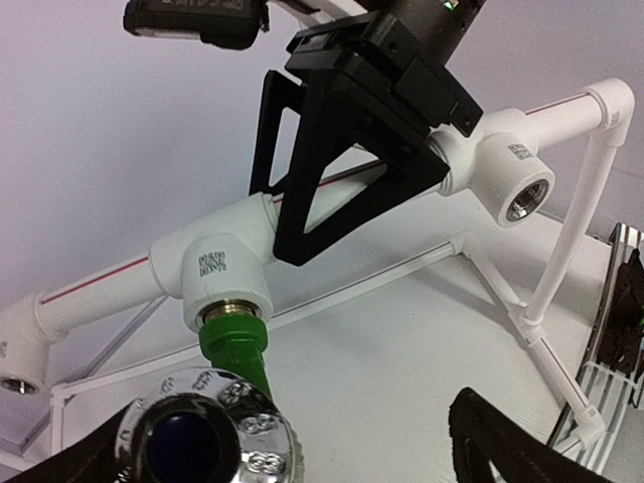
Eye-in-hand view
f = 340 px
Input: Along the direction of approach, how far does the white tee at [216, 264] lie ahead of the tips in centimeters?
Output: 5.3 centimetres
Input: How far left or right should I steer the arm to line up with the white tee at [216, 264] in centimeters?
Output: Left 3.9 centimetres
Input: vertical offset, wrist-cam image, gripper line to the white tee at [216, 264]
In centimeters, please.
Output: Up 1.9 centimetres
